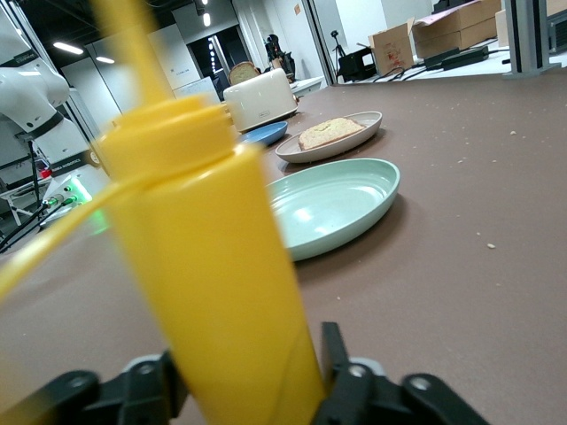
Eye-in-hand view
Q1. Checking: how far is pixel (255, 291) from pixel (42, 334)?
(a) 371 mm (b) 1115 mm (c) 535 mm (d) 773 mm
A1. a

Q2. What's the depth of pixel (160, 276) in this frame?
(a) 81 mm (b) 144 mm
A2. a

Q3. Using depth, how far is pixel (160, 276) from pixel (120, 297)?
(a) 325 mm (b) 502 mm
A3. a

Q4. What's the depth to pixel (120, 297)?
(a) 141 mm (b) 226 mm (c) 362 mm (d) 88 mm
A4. c

